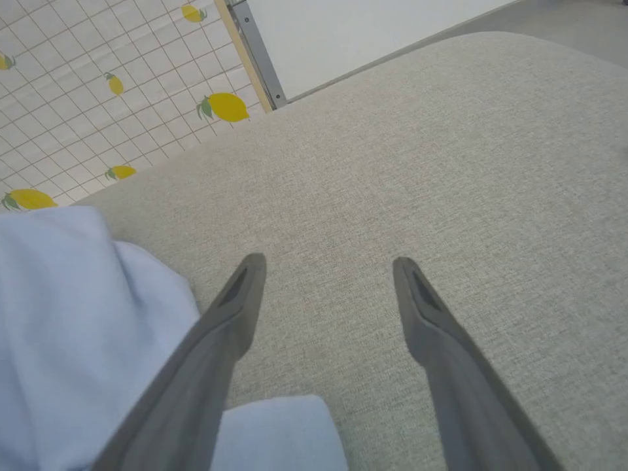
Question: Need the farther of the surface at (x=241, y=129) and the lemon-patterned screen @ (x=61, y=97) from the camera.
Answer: The lemon-patterned screen @ (x=61, y=97).

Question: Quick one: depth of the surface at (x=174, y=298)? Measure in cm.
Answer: 20cm.

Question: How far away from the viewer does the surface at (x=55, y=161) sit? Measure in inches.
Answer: 30in.

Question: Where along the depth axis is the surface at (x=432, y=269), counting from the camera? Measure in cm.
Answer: 17cm.

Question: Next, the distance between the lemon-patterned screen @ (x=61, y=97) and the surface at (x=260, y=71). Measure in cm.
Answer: 46cm.

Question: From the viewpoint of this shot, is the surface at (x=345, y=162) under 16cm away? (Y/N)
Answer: N.

